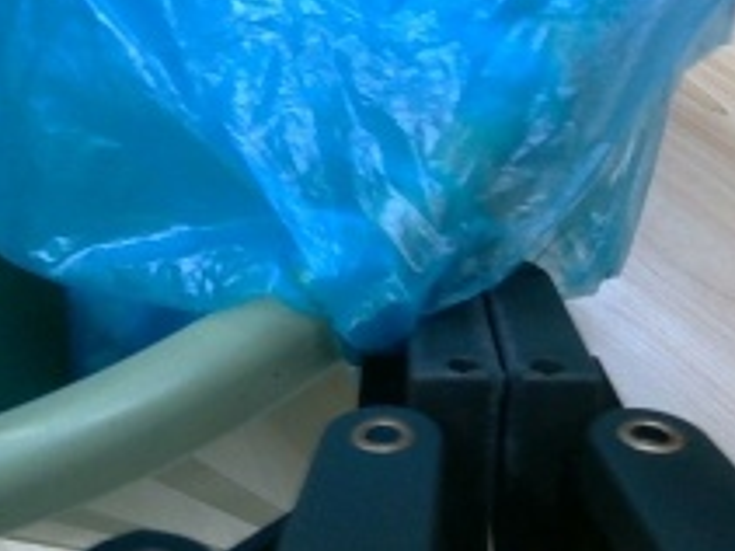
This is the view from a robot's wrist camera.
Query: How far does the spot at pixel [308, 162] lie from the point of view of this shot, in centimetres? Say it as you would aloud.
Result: Nine centimetres
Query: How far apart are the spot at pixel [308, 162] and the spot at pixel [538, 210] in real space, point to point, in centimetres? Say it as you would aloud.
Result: Three centimetres
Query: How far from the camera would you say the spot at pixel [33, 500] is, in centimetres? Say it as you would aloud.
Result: Eight centimetres
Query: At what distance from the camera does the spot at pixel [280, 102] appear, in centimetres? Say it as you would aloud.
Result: Nine centimetres
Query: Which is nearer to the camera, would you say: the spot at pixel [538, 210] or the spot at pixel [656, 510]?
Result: The spot at pixel [656, 510]
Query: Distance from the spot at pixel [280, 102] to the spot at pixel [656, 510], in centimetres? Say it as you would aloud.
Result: Six centimetres
